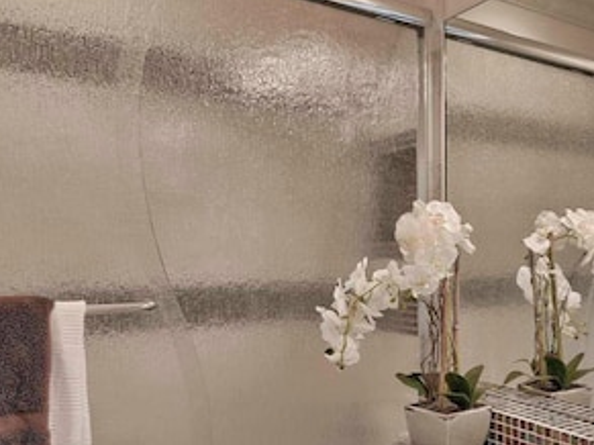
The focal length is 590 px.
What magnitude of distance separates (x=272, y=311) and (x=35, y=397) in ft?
1.57

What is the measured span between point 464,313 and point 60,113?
956 mm

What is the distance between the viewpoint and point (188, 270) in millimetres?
1321

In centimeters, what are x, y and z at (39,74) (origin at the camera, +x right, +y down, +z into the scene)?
(-45, -26, 127)

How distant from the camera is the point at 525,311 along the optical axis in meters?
1.31

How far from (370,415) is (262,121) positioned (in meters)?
0.75

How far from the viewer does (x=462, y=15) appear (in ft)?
5.06

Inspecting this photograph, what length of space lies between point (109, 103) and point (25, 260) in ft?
1.11

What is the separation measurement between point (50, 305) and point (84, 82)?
1.41ft

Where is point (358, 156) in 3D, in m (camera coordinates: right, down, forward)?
(0.16, -0.16, 1.51)

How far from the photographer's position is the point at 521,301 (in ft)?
4.33

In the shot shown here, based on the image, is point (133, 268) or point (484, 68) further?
point (484, 68)

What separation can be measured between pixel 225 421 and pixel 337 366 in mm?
269

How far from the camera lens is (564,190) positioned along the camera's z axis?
127 cm

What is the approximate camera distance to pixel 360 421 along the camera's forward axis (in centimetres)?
145

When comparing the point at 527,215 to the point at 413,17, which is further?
the point at 413,17

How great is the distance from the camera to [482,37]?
152 cm

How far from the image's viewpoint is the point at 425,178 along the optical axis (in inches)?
62.0

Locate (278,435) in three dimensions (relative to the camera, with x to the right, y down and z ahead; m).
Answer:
(-0.04, 0.49, 1.36)

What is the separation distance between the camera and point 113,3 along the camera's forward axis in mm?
1324

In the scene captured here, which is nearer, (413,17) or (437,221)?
(437,221)
